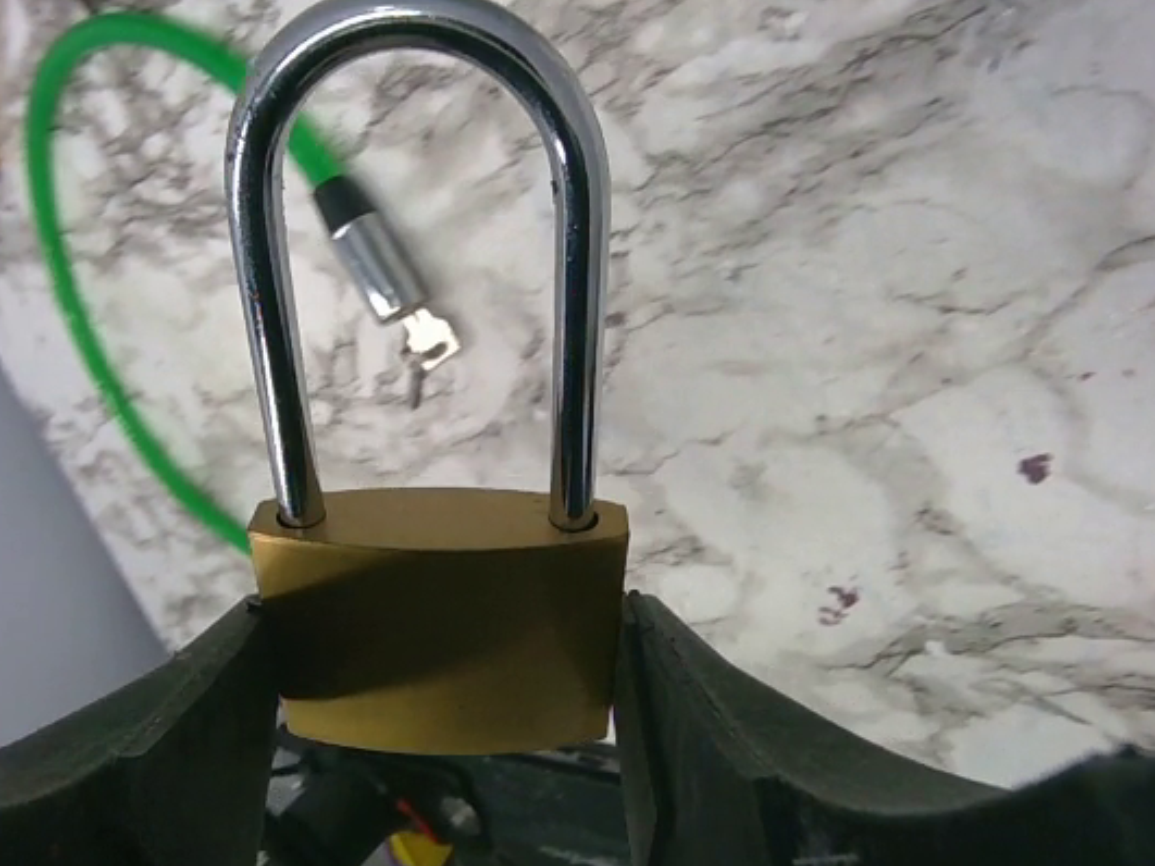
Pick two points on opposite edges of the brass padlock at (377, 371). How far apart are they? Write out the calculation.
Physical span ≈ 4.8 cm
Opposite edges: (257, 378), (598, 359)
Span in the image = sqrt((598 - 257)^2 + (378 - 359)^2) = 342 px
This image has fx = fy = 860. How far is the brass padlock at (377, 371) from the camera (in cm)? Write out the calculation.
Distance from the camera = focal length * physical span / span in the image = 860 * 4.8 / 342 = 12.1 cm
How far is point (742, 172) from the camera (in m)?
0.248
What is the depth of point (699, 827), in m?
0.091
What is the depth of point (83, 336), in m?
0.524
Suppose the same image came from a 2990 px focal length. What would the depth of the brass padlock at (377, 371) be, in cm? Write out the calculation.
Distance from the camera = focal length * physical span / span in the image = 2990 * 4.8 / 342 = 42.0 cm
